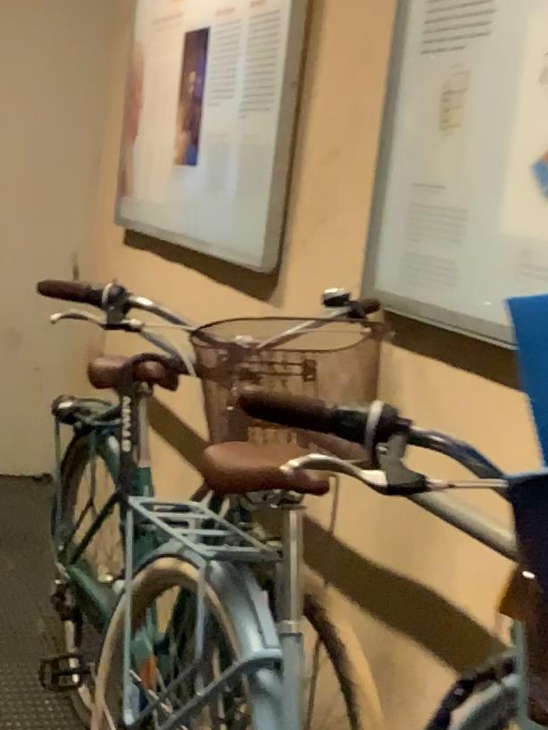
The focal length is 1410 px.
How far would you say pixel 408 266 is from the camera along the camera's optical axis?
2.66 m

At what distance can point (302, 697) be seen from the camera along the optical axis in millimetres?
2321

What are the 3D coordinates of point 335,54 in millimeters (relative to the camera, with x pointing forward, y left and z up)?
(3186, -138, 691)

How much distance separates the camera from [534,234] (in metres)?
2.19

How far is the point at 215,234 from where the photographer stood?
393 centimetres

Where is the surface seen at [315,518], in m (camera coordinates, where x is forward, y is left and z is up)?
(2.69, -0.08, -0.30)

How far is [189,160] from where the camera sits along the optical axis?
4274mm

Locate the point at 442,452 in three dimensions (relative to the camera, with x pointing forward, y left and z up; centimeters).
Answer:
(237, -28, -15)

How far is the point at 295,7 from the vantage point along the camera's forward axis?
3.44 metres

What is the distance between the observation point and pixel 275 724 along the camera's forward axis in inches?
80.0

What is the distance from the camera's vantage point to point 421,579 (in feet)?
7.95

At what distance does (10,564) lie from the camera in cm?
460
